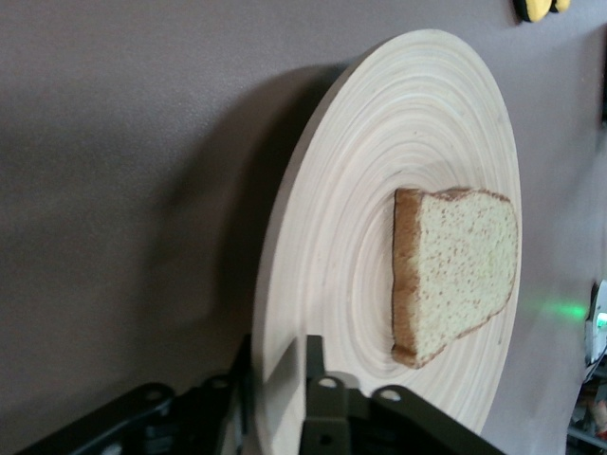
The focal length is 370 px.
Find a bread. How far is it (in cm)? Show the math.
Position in the image: (456, 234)
Edge pixels: (455, 189), (455, 338)
Size in pixels = 338 − 189 = 149 px
Actual size ≈ 10.8 cm
Distance = focal length × actual size ÷ size in pixels = 370 × 10.8 ÷ 149 = 26.8 cm
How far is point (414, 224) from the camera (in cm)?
22.4
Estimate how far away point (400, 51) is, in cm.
18.1
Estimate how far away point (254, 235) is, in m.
0.179
